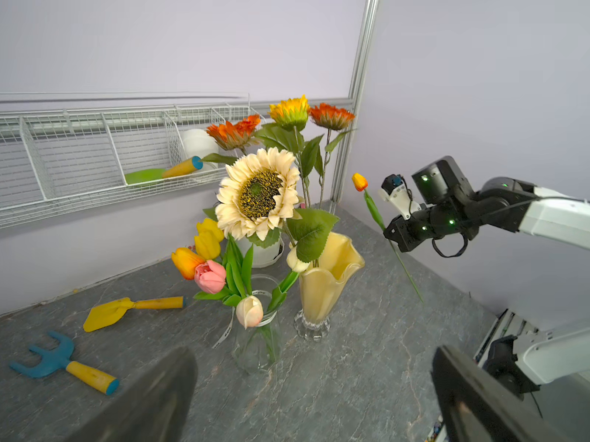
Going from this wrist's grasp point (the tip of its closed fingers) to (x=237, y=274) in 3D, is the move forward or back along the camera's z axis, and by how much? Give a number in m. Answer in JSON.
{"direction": "forward", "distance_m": 0.296}

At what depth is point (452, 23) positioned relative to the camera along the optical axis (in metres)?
0.634

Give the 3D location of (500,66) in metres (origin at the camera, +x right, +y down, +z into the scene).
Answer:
(0.508, -0.355, 0.576)

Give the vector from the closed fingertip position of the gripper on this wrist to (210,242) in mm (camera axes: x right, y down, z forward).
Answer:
(-130, -19, 284)

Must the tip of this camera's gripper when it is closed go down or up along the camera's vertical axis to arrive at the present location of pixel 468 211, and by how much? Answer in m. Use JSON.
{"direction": "up", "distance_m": 0.063}

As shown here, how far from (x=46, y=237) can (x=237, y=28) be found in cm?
62.6

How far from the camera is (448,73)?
2.203 ft

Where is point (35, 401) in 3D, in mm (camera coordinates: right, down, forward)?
(-456, 298, 471)

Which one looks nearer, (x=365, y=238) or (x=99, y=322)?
(x=99, y=322)

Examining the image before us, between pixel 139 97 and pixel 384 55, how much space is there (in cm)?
73.6

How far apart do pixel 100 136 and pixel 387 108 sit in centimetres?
82.1

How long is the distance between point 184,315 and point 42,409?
0.251 meters

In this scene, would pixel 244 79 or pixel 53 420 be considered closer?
pixel 53 420

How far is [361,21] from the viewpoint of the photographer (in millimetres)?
802

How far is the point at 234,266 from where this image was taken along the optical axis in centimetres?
39.5

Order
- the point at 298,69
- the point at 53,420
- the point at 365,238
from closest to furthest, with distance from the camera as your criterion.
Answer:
1. the point at 53,420
2. the point at 298,69
3. the point at 365,238

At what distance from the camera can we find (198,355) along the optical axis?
21.59 inches

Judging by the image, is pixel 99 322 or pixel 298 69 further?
pixel 298 69

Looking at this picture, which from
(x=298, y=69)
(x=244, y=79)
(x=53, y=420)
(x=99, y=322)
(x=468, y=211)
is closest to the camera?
(x=468, y=211)

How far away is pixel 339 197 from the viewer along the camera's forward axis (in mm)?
1151

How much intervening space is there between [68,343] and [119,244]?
0.774ft

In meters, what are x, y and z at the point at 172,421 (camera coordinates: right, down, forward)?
(-0.040, 0.062, 0.085)

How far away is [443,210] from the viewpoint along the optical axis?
15.70 inches

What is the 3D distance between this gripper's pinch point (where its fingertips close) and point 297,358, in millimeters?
516

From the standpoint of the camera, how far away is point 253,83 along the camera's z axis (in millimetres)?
688

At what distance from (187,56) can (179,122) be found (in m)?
0.137

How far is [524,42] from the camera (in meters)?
0.533
